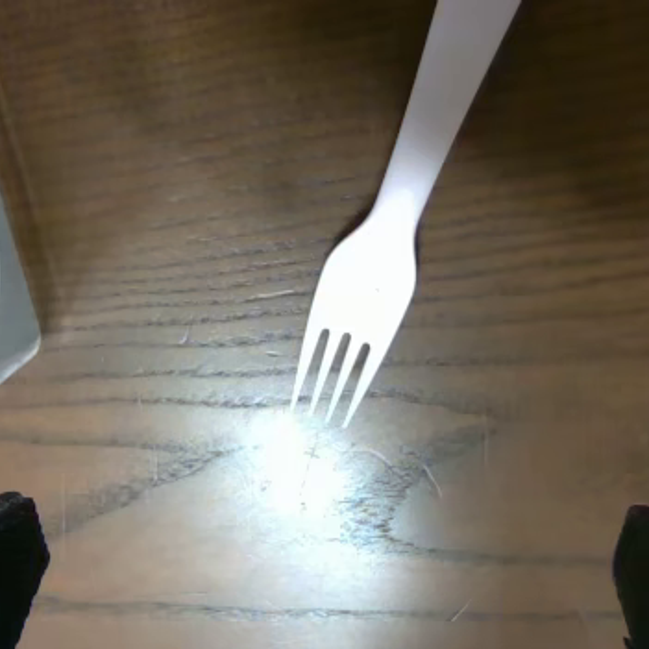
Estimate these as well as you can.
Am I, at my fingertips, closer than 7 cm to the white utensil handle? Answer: No.
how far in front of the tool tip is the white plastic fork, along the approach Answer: About 8.4 cm.
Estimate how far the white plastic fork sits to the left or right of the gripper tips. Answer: Right: 1.3 cm.
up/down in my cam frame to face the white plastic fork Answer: Up.
